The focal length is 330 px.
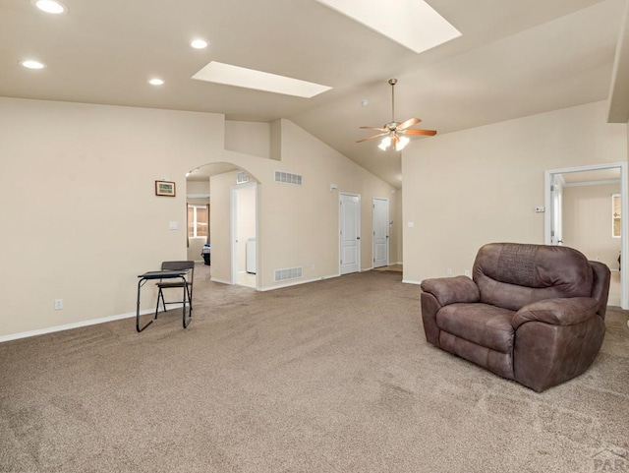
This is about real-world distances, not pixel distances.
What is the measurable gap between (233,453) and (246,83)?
4.16 metres

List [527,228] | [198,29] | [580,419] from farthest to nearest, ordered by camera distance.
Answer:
[527,228]
[198,29]
[580,419]

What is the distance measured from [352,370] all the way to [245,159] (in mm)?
4196

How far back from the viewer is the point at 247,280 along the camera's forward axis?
738 centimetres

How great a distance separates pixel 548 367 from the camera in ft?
7.55

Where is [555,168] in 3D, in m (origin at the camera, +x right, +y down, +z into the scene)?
(3.73, -1.05, 5.03)

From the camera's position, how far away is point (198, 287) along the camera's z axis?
6684 mm

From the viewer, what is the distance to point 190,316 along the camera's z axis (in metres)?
4.48

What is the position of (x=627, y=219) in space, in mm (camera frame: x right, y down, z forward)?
(4262, -228, 4430)

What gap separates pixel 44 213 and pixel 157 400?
9.75ft

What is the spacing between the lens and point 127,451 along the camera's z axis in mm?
1791

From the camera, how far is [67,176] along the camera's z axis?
13.1 feet

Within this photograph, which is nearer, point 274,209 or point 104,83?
point 104,83

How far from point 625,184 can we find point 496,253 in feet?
9.38

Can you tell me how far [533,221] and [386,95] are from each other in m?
3.12

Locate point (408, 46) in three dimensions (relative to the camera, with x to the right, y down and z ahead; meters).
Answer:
(1.06, -2.14, 3.67)

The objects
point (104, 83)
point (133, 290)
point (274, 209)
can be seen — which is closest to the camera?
point (104, 83)

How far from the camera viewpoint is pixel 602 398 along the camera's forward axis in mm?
2285

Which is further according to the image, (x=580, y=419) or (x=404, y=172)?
(x=404, y=172)

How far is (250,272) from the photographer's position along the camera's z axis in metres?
8.38

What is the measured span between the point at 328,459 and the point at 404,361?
1.44 m

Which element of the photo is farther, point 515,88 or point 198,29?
point 515,88

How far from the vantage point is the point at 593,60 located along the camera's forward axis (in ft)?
12.5
